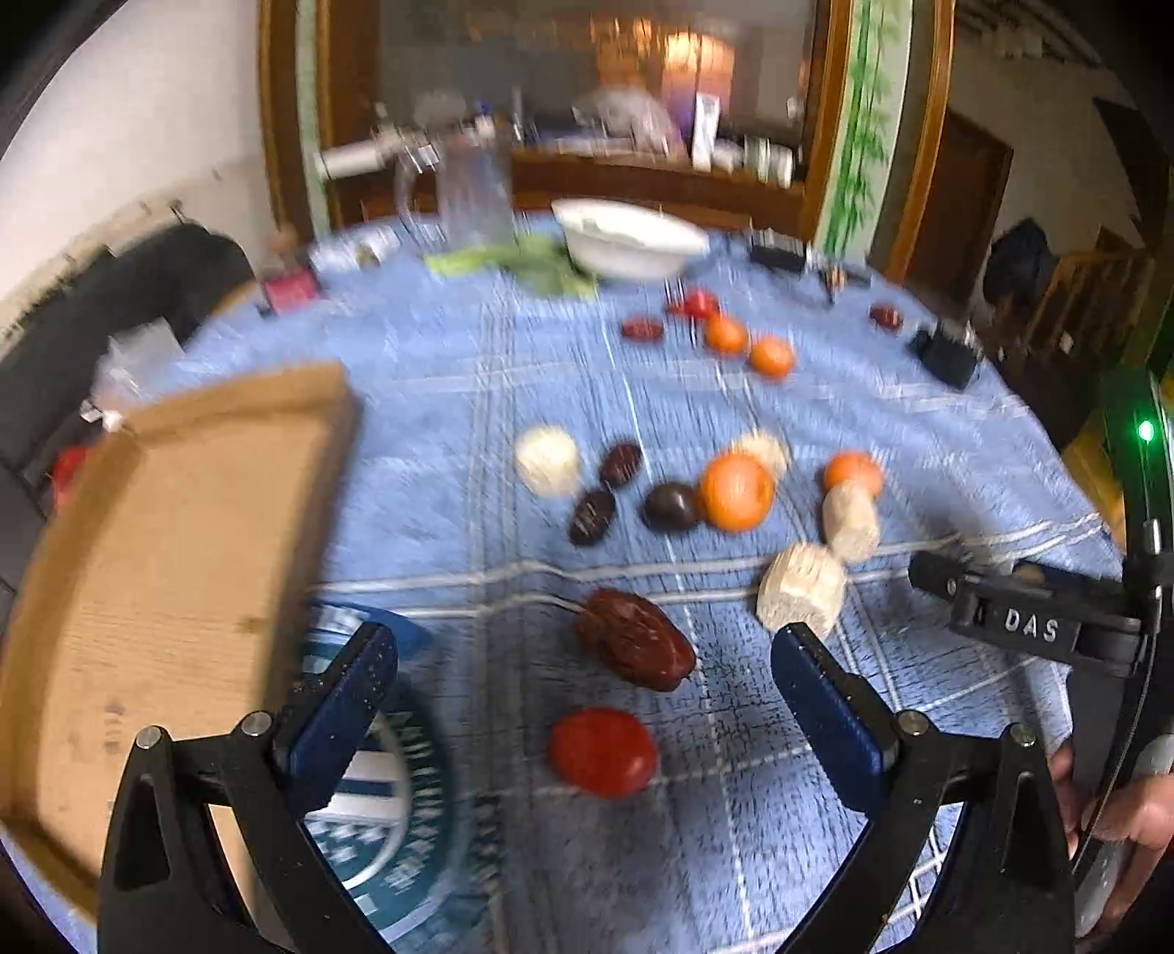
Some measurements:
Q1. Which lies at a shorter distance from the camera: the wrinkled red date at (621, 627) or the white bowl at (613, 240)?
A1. The wrinkled red date

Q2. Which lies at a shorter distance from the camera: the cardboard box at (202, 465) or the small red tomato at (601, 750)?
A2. The small red tomato

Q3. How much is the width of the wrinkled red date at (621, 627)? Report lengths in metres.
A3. 0.026 metres

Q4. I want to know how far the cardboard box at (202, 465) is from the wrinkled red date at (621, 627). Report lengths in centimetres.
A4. 27.0 centimetres

